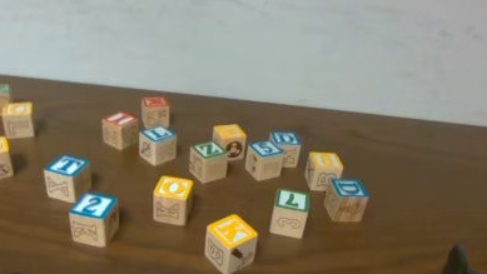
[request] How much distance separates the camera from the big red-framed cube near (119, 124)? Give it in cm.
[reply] 44.8 centimetres
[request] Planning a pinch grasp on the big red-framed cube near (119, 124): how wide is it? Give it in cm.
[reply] 4.1 centimetres
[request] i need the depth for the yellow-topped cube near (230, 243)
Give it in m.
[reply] 0.305 metres
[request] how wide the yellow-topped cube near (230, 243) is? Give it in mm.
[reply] 45 millimetres
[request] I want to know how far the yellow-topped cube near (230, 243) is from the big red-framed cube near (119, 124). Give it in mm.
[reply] 215 millimetres
